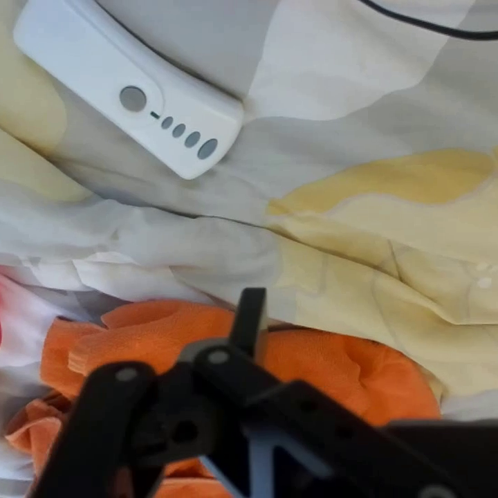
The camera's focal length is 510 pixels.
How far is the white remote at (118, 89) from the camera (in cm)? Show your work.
Physical size ~ 4.7 cm
Opposite edges: (102, 113), (147, 47)
Apparent size = sqrt((147 - 102)**2 + (113 - 47)**2) = 80 px
Depth = focal length * physical size / apparent size = 510 * 4.7 / 80 = 30.0 cm
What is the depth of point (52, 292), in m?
0.39
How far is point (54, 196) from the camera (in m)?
0.32
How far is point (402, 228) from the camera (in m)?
0.36
